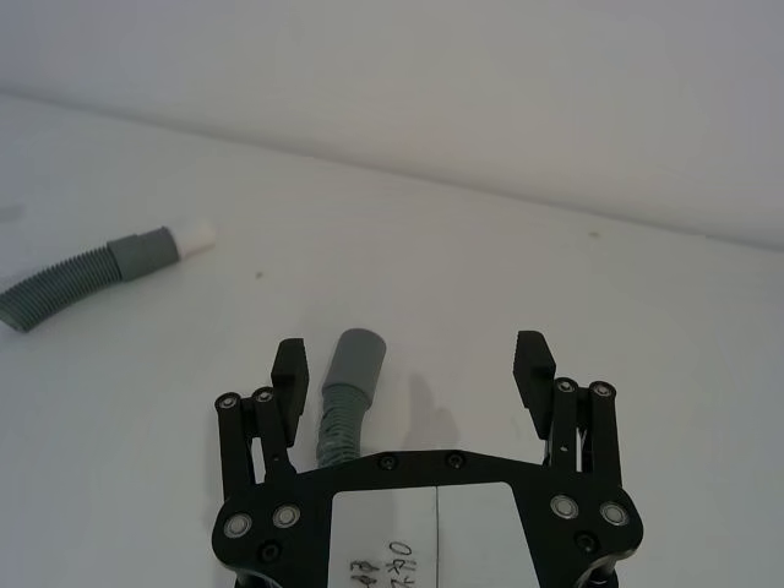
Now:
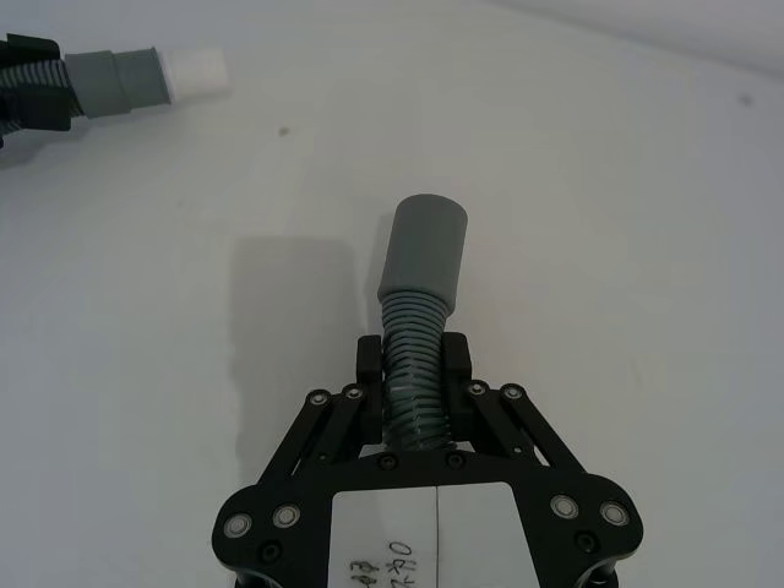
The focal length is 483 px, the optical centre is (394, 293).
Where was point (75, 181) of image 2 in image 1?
[102, 319]
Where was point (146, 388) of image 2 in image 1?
[155, 465]
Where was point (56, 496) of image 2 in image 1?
[86, 549]
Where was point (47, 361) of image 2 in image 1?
[80, 450]
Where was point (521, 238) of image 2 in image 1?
[431, 343]
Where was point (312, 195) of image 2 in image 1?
[278, 320]
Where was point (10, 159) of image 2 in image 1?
[55, 306]
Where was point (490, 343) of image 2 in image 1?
[410, 418]
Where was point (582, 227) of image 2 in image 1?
[475, 332]
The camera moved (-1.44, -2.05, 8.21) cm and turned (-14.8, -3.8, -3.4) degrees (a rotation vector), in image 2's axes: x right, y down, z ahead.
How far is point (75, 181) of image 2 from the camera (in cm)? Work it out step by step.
Match in image 1: (102, 319)
Lens distortion: small
Corrected for the turn = (102, 319) rotated by (14.8, 3.8, 3.4) degrees = (141, 178)
Disparity in x = 141 − 75 = 66 px
Pixels from centre = 141 − 394 = -253 px
Depth = (focal length × move right − pixels from centre × move ahead) ÷ disparity = (483 × (-1.44) − (-253) × 8.21) ÷ 66 = (-695.52 − (-2077.13)) ÷ 66 = 1381.61 ÷ 66 = 20.9 cm
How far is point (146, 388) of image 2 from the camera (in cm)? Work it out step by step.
Match in image 1: (155, 465)
Lens distortion: small
Corrected for the turn = (155, 465) rotated by (14.8, 3.8, 3.4) degrees = (199, 319)
Disparity in y = 319 − 388 = -69 px
Pixels from centre = 319 − 293 = 26 px
Depth = (focal length × move down − pixels from centre × move ahead) ÷ disparity = (483 × (-2.05) − 26 × 8.21) ÷ (-69) = (-990.15 − 213.46) ÷ (-69) = -1203.61 ÷ (-69) = 17.4 cm
